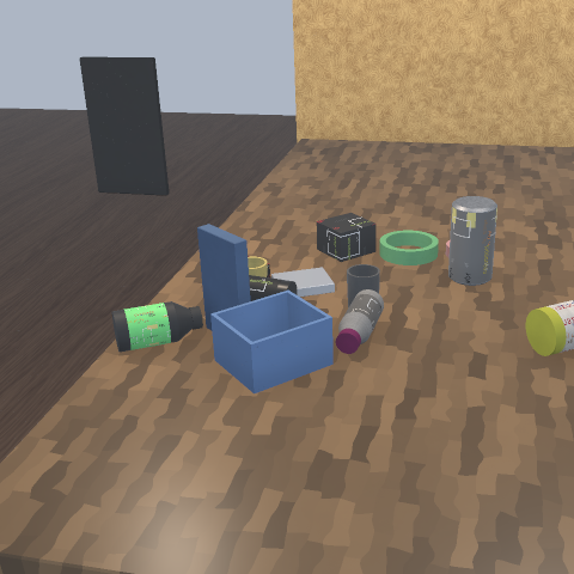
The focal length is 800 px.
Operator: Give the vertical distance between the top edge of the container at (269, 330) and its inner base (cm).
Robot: 6.1
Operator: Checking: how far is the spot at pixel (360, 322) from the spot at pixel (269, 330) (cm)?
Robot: 12.1
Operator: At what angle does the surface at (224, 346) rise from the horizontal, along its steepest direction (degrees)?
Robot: 90
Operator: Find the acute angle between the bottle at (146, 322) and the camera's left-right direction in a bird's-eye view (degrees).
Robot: 18
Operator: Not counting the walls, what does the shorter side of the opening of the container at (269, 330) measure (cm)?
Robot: 8.9
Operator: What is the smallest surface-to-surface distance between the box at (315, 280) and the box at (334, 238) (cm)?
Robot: 5.9
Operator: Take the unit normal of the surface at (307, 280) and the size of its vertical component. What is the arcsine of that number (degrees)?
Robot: 89
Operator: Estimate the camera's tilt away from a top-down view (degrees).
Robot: 65
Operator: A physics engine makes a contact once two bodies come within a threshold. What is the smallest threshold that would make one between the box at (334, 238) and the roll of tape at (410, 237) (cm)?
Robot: 0.7
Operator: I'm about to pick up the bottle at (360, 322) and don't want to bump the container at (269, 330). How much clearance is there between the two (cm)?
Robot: 1.4
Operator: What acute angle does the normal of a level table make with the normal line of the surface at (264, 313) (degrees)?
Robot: 90
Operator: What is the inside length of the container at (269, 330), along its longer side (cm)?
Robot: 10.5
